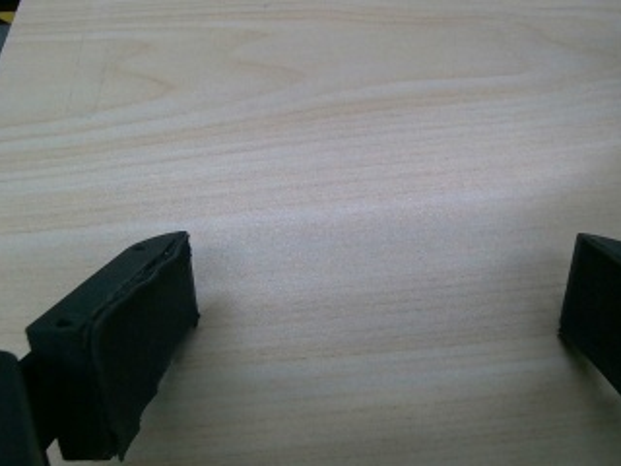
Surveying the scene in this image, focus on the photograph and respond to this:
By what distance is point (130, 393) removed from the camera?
0.070m

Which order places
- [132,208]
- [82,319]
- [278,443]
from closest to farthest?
[82,319]
[278,443]
[132,208]

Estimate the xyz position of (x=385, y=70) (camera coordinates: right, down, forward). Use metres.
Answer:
(0.025, -0.054, 0.138)

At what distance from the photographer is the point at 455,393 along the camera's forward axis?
92mm

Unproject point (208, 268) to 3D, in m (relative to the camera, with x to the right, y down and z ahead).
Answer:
(-0.026, 0.009, 0.111)

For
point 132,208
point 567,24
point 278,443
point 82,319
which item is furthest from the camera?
point 567,24

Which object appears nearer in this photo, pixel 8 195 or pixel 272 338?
pixel 272 338

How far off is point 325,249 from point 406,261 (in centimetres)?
2.1

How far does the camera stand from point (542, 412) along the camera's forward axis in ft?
0.292

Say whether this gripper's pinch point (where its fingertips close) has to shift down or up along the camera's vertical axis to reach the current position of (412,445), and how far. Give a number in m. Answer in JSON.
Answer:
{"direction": "down", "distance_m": 0.038}

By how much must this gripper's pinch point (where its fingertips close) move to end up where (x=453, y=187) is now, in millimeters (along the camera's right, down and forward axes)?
(22, -20, 4)

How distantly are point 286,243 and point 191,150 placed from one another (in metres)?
0.043

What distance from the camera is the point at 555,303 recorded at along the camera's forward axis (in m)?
0.099

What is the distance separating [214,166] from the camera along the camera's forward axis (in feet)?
0.412

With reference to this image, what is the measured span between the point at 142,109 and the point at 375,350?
4.08 inches

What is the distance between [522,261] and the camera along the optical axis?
10.5 centimetres

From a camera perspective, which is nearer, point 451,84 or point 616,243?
point 616,243

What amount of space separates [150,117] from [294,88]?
0.046m

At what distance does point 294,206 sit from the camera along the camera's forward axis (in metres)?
0.117

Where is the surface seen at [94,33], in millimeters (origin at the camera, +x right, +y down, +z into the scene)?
(-77, -71, 156)

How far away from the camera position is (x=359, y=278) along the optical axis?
0.106 meters

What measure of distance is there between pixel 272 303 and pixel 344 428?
33mm

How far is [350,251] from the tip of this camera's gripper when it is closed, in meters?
0.008

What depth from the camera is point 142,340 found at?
7.3 centimetres

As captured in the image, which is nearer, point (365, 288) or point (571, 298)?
point (571, 298)

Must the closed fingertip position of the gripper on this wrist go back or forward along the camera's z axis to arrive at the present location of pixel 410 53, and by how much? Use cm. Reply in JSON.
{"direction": "forward", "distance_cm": 2.9}

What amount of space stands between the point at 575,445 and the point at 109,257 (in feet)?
0.390
